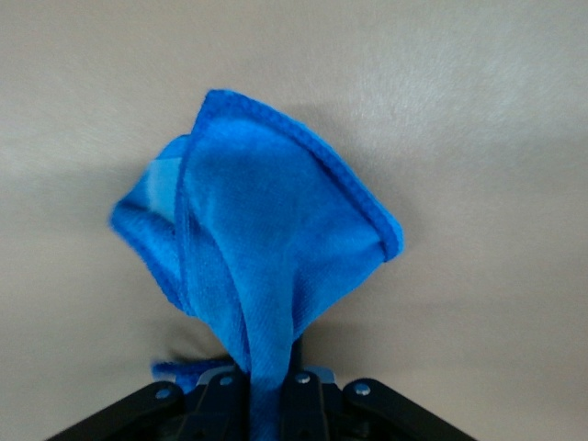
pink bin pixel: No pink bin in view
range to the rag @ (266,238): 6 in
